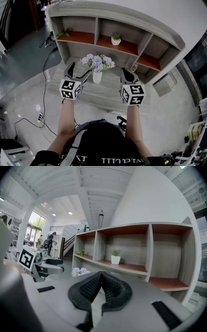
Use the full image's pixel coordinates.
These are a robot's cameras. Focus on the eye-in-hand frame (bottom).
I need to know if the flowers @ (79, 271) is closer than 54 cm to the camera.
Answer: Yes
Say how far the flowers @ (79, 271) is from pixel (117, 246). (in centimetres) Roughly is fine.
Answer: roughly 31 cm
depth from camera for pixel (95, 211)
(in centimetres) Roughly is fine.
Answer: It's about 205 cm away.
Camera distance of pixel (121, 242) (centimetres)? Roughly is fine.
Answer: 38 cm, roughly.
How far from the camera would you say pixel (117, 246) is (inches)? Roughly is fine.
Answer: Its depth is about 16 in.
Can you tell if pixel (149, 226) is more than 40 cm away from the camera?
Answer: No
